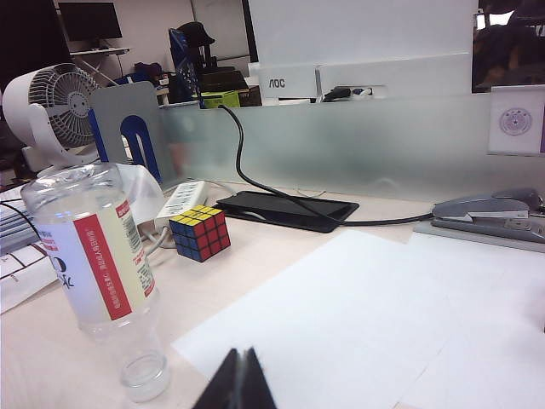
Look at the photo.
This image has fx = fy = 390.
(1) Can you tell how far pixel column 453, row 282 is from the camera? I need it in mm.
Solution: 421 millimeters
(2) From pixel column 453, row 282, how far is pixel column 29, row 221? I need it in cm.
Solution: 62 centimeters
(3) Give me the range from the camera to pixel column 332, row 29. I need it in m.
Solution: 0.78 meters
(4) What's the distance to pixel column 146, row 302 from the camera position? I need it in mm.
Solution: 305 millimeters
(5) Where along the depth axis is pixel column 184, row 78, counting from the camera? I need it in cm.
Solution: 102 centimeters
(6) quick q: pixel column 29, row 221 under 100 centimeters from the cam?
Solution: yes
